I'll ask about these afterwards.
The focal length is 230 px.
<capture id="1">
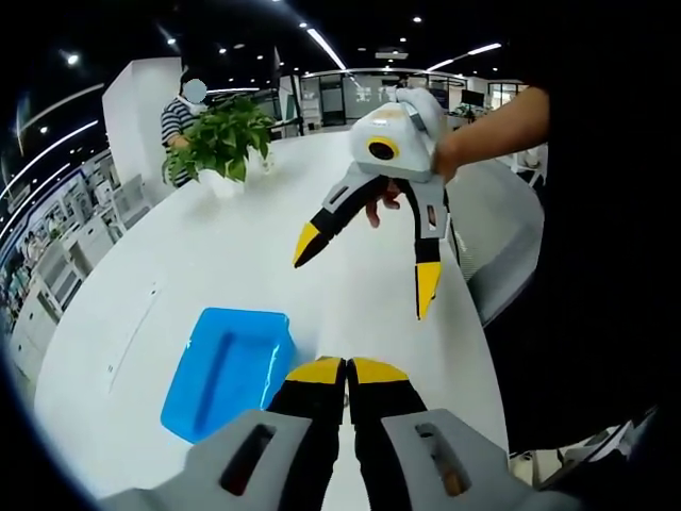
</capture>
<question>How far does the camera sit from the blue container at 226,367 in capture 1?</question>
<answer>23.0 cm</answer>
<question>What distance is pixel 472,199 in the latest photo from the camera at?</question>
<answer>38.5 cm</answer>
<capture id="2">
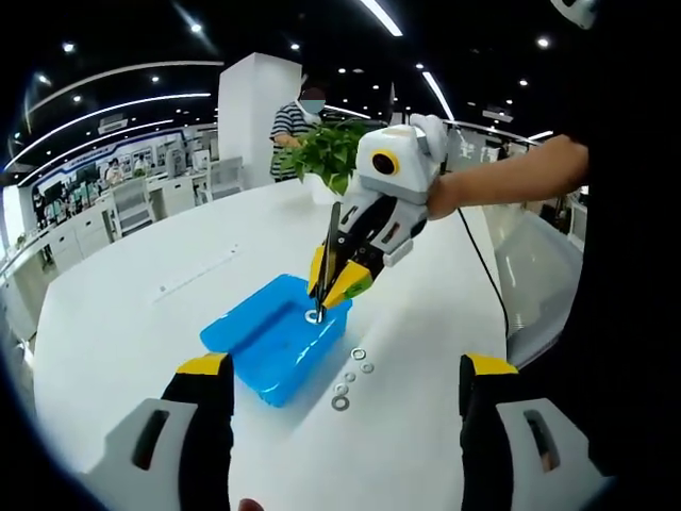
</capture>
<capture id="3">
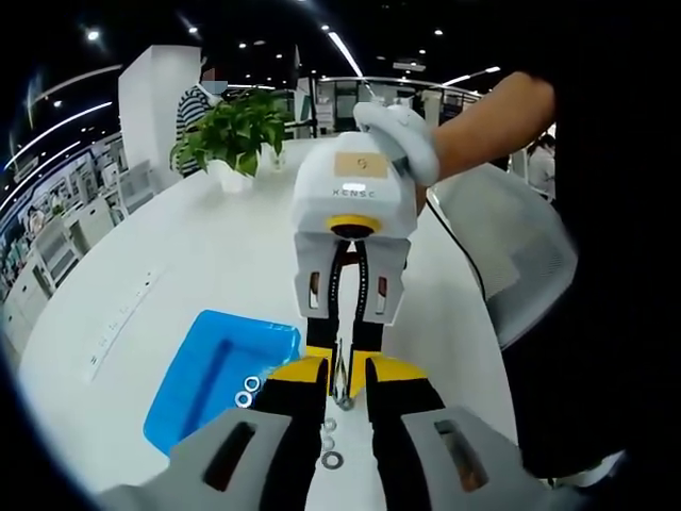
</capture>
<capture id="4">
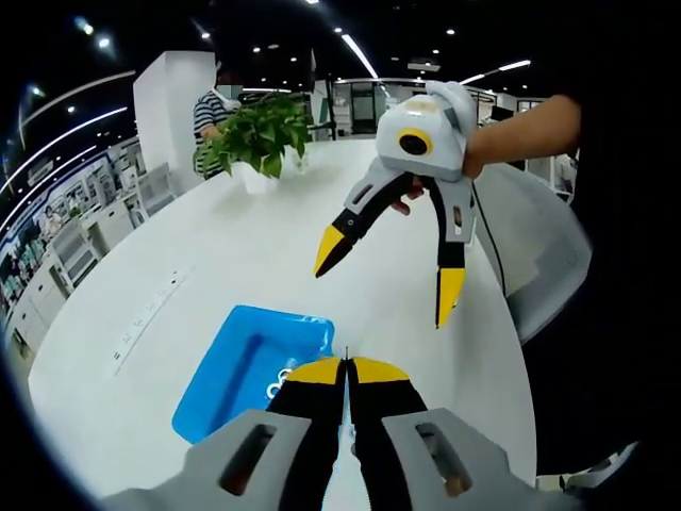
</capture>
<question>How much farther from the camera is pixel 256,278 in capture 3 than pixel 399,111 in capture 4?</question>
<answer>19.2 cm</answer>
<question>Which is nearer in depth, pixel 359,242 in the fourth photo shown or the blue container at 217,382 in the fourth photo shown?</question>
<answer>The blue container at 217,382 in the fourth photo shown</answer>
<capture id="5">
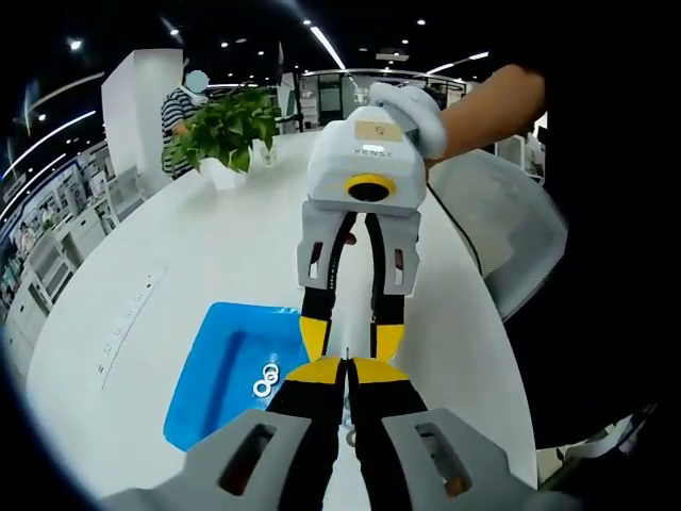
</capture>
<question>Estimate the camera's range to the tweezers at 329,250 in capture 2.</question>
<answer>20.9 cm</answer>
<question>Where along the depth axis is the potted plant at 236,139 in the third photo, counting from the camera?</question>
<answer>51.7 cm</answer>
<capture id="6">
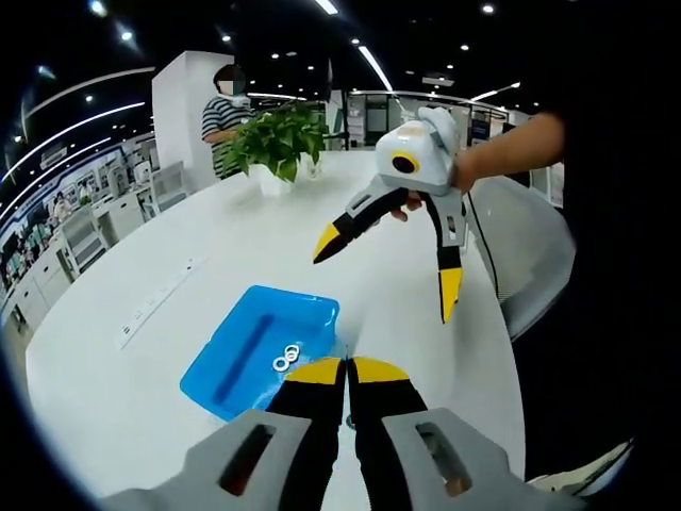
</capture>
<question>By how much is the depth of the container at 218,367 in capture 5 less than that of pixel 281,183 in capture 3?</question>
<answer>50.0 cm</answer>
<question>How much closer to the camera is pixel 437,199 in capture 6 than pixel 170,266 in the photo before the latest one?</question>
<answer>14.0 cm</answer>
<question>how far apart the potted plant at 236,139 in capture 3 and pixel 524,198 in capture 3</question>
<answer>69.9 cm</answer>
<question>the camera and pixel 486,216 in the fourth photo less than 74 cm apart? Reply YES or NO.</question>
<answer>YES</answer>
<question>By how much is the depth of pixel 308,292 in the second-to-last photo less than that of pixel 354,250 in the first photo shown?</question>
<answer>23.5 cm</answer>
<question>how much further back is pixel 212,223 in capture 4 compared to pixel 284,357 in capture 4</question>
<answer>32.2 cm</answer>
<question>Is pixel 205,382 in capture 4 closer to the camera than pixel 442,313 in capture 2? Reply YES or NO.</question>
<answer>YES</answer>
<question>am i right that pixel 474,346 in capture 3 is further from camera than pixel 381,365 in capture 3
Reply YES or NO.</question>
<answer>YES</answer>
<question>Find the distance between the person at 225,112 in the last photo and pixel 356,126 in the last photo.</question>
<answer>507.9 cm</answer>
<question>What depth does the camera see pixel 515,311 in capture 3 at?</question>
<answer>23.0 cm</answer>
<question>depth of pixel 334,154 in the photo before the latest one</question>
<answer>10.3 cm</answer>
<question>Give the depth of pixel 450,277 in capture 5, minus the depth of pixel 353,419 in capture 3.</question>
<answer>14.1 cm</answer>
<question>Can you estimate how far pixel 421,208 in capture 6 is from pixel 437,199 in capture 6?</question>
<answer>43.8 cm</answer>
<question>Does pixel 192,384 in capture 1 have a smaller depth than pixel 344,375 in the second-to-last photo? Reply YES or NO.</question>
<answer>NO</answer>
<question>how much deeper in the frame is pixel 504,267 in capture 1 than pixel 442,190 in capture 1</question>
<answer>6.5 cm</answer>
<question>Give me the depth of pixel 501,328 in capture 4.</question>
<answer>23.8 cm</answer>
